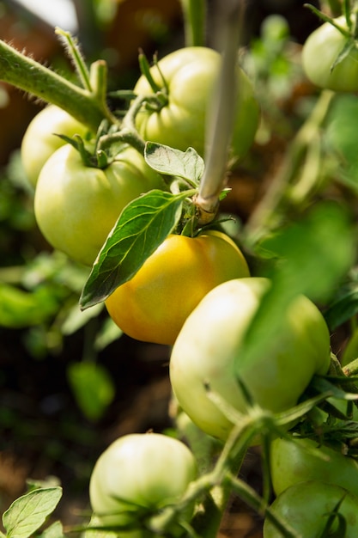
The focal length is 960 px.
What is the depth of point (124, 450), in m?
0.489
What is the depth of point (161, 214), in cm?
50.7
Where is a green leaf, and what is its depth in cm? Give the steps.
Location: (300, 271)
Opposite edges: (242, 360), (342, 209)
Apparent size = √((342 - 242)² + (360 - 209)²) = 181 px
Actual size ≈ 6.6 cm
Depth = focal length × actual size / apparent size = 960 × 6.6 / 181 = 35.0 cm
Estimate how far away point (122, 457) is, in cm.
48.5
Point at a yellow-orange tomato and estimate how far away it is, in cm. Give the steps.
Location: (174, 285)
Opposite edges: (119, 327), (231, 241)
Apparent size = √((231 - 119)² + (327 - 241)²) = 141 px
Actual size ≈ 7.7 cm
Depth = focal length × actual size / apparent size = 960 × 7.7 / 141 = 52.4 cm
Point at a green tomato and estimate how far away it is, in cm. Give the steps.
Location: (223, 354)
Opposite edges: (172, 383), (324, 323)
Apparent size = √((324 - 172)² + (383 - 323)²) = 163 px
Actual size ≈ 7.8 cm
Depth = focal length × actual size / apparent size = 960 × 7.8 / 163 = 45.9 cm
